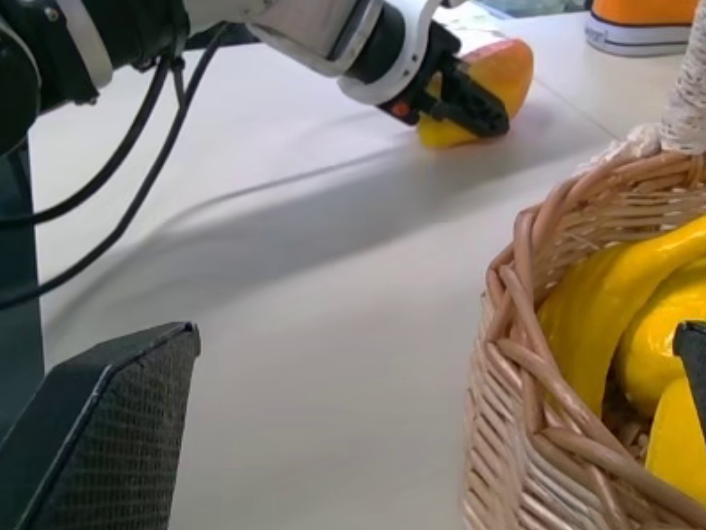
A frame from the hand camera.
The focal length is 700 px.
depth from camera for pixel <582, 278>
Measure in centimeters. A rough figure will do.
26 cm.

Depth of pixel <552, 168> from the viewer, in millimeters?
466 mm.

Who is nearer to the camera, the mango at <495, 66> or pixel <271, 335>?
Pixel <271, 335>.

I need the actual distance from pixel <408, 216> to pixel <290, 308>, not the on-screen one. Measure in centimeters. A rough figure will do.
11 cm.

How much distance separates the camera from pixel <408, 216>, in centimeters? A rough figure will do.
41 cm.

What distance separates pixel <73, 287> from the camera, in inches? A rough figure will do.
14 in.

